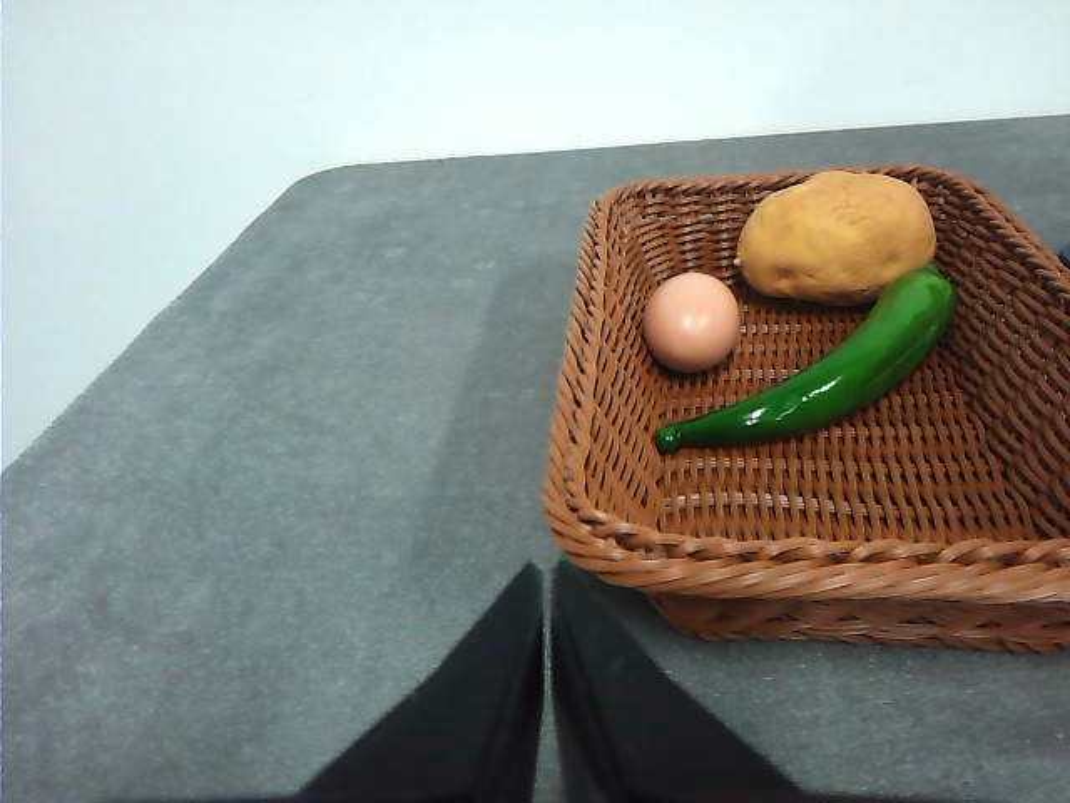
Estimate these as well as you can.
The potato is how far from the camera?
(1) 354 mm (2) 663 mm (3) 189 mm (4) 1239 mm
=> 1
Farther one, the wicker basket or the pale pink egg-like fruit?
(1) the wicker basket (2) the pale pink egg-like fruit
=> 2
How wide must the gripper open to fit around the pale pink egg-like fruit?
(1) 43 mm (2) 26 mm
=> 1
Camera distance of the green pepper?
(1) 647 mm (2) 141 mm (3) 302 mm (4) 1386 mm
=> 3
